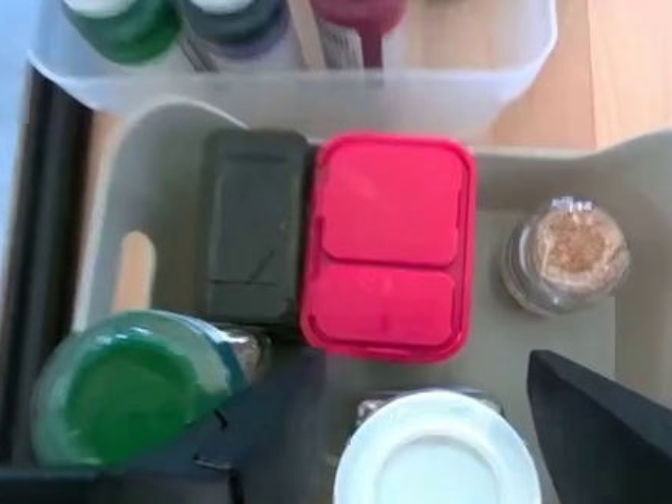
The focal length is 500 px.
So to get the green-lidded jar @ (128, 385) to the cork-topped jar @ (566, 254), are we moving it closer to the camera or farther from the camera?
farther
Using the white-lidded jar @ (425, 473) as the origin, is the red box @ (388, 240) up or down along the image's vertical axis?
up
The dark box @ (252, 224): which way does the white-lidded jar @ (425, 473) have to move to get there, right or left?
left
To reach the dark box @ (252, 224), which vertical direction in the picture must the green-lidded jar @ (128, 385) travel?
up
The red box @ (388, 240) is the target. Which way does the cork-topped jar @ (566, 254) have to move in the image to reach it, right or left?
left
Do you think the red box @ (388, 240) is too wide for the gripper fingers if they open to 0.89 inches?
yes
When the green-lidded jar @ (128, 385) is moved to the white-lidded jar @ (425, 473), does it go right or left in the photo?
right
